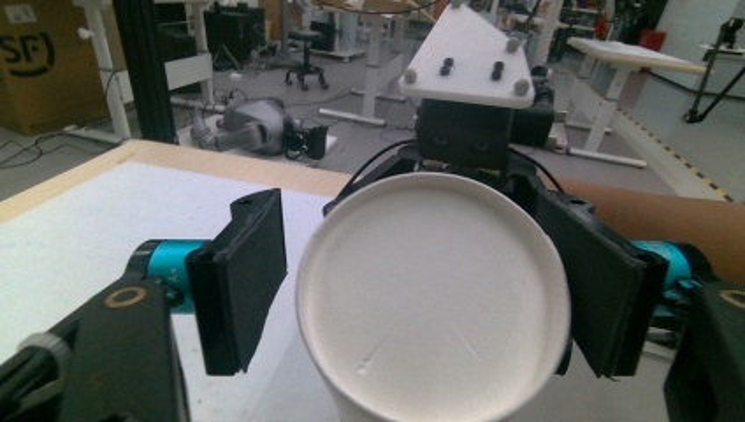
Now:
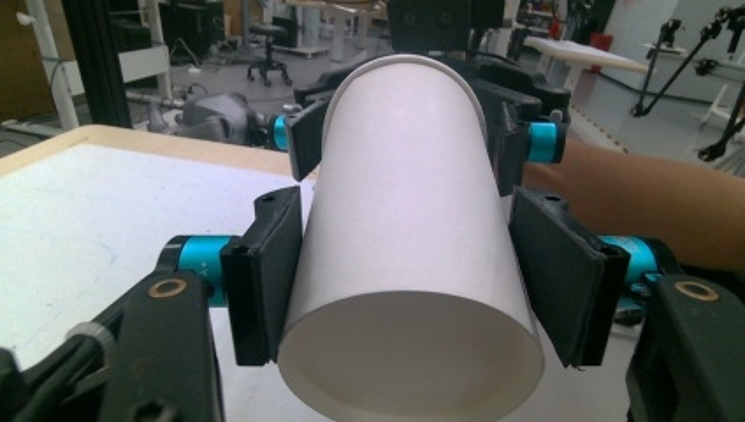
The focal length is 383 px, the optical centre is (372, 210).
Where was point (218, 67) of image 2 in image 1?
[258, 72]
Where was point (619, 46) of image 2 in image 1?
[672, 44]
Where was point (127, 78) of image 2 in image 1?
[173, 86]
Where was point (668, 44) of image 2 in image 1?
[728, 45]
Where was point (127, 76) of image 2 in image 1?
[173, 84]
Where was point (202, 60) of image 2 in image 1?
[243, 65]
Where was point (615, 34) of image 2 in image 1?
[669, 30]
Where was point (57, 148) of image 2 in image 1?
[106, 165]
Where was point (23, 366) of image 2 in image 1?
hidden
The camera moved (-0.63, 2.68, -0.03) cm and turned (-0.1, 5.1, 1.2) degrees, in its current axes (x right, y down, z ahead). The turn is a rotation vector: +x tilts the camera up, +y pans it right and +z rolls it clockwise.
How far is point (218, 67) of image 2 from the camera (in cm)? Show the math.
Same point in image 1: (258, 72)
Lens distortion: small
Corrected for the turn = (258, 72) rotated by (0.1, -5.1, -1.2) degrees = (217, 70)
Disparity in y = 70 - 67 = 3 px, too small to triangulate
Depth by eye ~ 363.1 cm
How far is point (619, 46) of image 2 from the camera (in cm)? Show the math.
Same point in image 1: (672, 44)
Lens distortion: small
Corrected for the turn = (672, 44) rotated by (0.1, -5.1, -1.2) degrees = (617, 48)
Disparity in x = 617 - 619 = -2 px, too small to triangulate
Depth by eye ~ 458.0 cm
